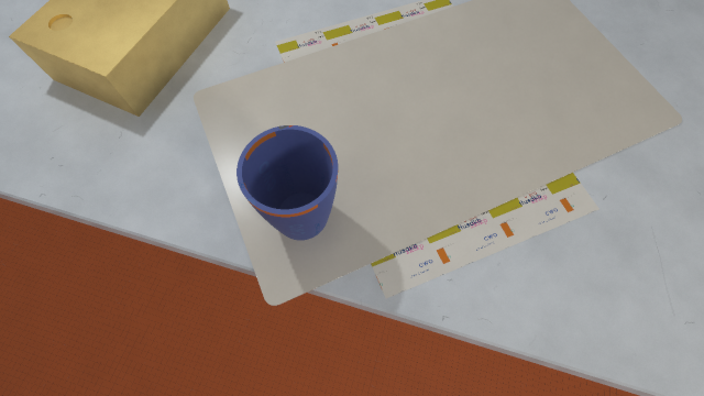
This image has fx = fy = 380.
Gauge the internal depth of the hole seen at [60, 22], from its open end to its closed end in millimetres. 3
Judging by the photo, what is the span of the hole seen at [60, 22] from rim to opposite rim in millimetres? 21
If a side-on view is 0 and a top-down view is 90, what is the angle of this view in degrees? 66
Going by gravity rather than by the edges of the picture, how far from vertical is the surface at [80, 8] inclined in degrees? 90
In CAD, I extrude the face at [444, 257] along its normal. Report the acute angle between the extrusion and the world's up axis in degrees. 0
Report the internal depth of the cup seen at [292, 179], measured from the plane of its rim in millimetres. 85
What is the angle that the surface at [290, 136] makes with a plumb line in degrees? 3
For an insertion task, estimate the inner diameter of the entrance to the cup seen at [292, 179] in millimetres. 60
